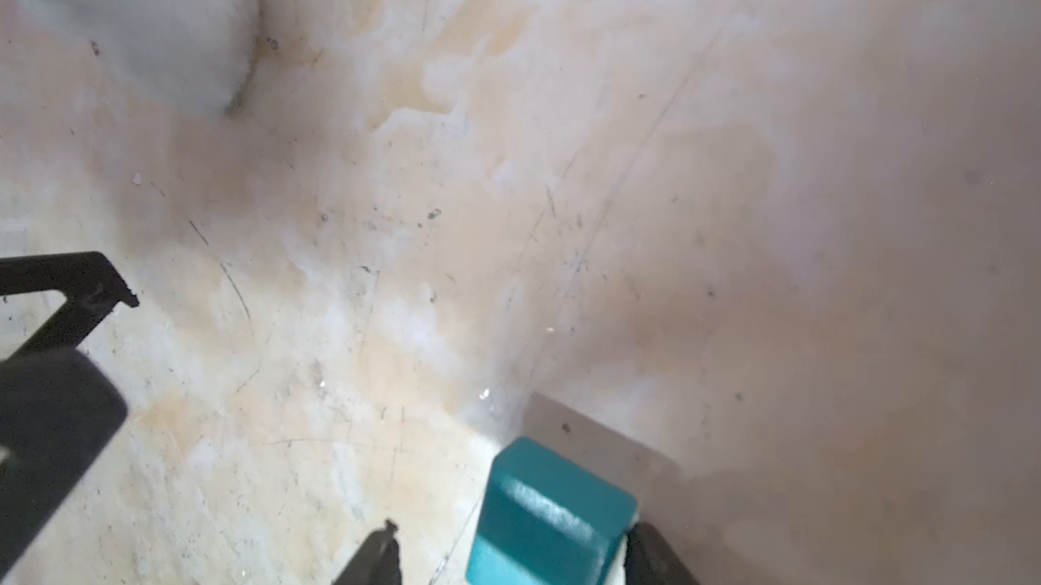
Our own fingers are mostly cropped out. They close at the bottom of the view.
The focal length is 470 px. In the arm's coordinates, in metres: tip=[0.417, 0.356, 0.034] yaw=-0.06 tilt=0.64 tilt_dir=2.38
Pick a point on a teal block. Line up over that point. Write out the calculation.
Teal block: pixel (554, 517)
Where the gripper would land: (516, 557)
Gap right in the picture ≈ 0.008 m
Gap up in the picture ≈ 0.010 m
Picture right, in the arm's axes = (cos(yaw), sin(yaw)) = (cos(-0.06), sin(-0.06)) = (0.998, -0.060)
Picture up, in the arm's axes = (-sin(yaw), cos(yaw)) = (0.060, 0.998)
Move = gap right × picture right + gap up × picture up = 0.008 × (0.998, -0.060) + 0.010 × (0.060, 0.998) = (0.009, 0.010) m
Goal = tip + move = (0.417, 0.356) + (0.009, 0.010) = (0.426, 0.366) m
Length of the move = √(0.009² + 0.010²) = 0.013 m
Lined up before the move (within 0.02 m)? 0.013 < 0.02, so yes
